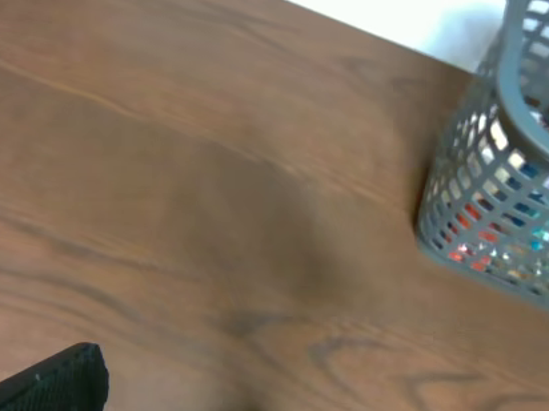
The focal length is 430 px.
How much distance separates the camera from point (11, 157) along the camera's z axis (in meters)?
0.540

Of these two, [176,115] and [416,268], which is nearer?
[416,268]

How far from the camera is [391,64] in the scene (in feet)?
2.427

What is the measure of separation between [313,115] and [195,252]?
28.1 centimetres

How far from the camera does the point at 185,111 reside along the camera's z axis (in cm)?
61.8

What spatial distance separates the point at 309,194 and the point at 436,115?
28.3 cm

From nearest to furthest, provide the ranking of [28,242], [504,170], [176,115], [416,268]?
[504,170], [28,242], [416,268], [176,115]

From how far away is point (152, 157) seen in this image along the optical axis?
1.874 ft

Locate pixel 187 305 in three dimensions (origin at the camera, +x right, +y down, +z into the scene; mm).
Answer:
(-95, 110, 482)

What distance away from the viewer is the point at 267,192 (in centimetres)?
57.1

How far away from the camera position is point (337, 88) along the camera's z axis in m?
0.690

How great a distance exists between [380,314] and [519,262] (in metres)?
0.170

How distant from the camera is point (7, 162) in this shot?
0.536 meters

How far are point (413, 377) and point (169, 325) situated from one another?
10.96 inches

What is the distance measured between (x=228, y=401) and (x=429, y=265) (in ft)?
0.988

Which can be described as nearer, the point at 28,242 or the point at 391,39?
the point at 28,242

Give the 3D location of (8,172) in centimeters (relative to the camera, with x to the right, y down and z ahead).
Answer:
(-30.8, -3.8, 52.9)

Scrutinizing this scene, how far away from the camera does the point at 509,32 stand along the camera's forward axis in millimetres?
367

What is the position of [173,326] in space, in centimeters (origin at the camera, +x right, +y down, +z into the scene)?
(-10.6, 13.0, 46.8)

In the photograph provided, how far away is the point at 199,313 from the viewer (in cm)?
47.9

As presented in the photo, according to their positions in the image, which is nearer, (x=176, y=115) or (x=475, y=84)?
(x=475, y=84)

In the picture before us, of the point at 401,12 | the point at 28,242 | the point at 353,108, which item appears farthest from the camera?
the point at 401,12

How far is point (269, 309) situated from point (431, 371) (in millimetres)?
201
